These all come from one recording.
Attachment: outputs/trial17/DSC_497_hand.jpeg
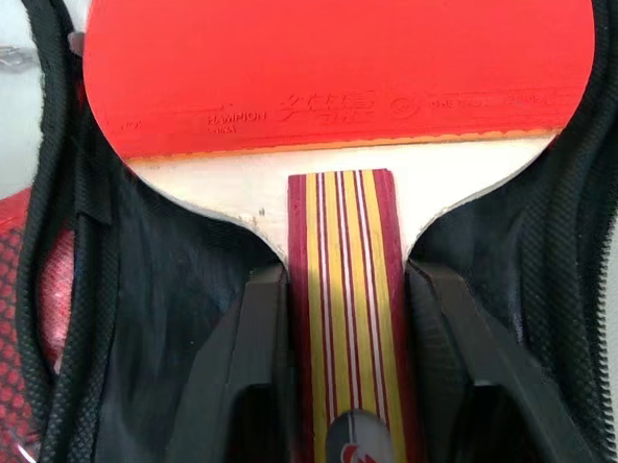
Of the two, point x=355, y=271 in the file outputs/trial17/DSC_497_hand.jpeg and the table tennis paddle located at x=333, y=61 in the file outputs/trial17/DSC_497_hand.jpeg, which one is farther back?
the table tennis paddle located at x=333, y=61 in the file outputs/trial17/DSC_497_hand.jpeg
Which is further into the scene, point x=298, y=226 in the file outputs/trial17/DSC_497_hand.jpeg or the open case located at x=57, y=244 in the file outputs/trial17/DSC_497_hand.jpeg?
the open case located at x=57, y=244 in the file outputs/trial17/DSC_497_hand.jpeg
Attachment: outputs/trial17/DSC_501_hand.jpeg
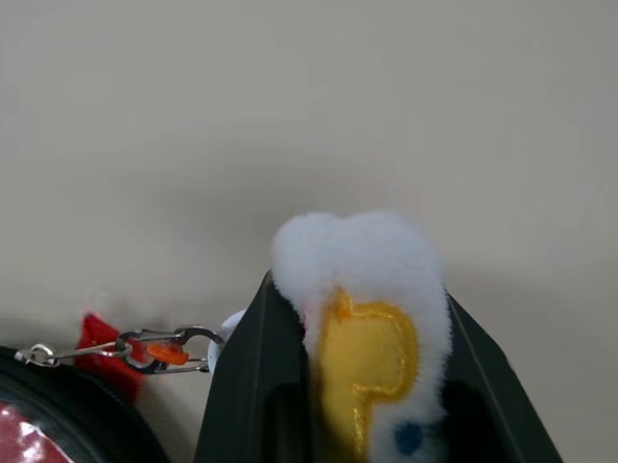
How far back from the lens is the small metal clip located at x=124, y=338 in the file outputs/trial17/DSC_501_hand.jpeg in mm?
146 millimetres
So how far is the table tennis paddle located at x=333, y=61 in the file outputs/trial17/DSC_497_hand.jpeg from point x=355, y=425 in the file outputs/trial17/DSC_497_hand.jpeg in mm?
90 millimetres
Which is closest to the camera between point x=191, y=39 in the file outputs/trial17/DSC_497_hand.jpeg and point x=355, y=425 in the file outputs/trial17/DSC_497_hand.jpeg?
point x=355, y=425 in the file outputs/trial17/DSC_497_hand.jpeg
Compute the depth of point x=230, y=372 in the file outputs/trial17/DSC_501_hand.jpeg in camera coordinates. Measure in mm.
63 millimetres
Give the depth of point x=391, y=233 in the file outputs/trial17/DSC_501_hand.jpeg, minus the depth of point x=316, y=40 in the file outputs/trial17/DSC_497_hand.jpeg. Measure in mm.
-41 millimetres
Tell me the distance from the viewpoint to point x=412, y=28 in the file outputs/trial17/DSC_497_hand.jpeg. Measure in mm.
112 millimetres
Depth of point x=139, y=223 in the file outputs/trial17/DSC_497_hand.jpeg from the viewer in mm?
121 millimetres
